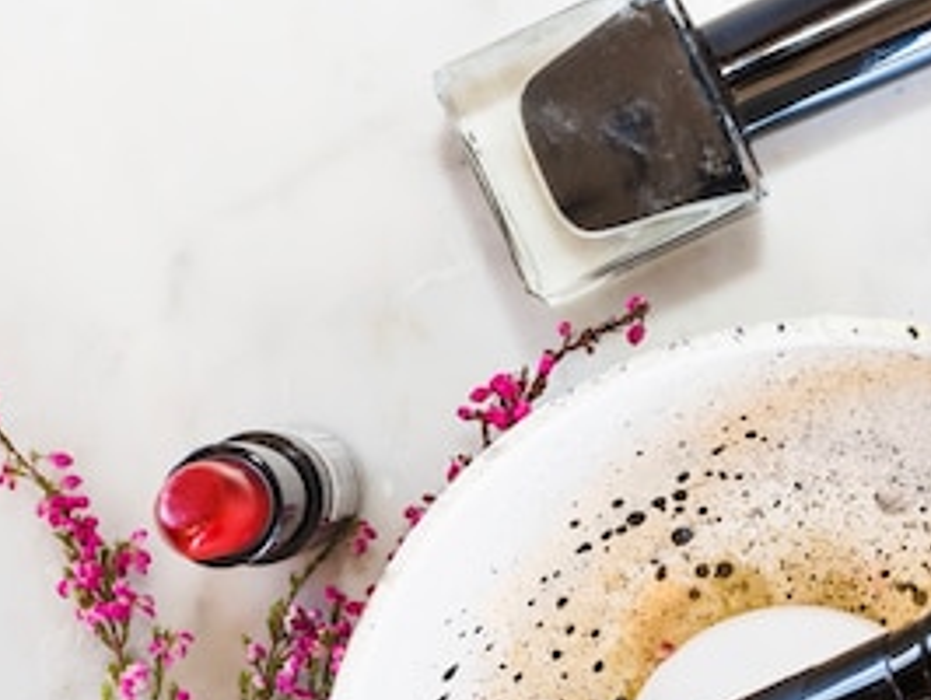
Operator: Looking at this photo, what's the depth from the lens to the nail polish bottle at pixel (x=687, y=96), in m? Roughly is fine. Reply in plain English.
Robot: The nail polish bottle at pixel (x=687, y=96) is at a depth of 0.43 metres.
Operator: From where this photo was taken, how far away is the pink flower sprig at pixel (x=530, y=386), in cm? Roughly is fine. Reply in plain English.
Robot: The camera is separated from the pink flower sprig at pixel (x=530, y=386) by 45 centimetres.
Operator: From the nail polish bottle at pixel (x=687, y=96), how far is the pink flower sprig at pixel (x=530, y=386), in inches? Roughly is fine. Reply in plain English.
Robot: As the crow flies, the nail polish bottle at pixel (x=687, y=96) to the pink flower sprig at pixel (x=530, y=386) is 2 inches.
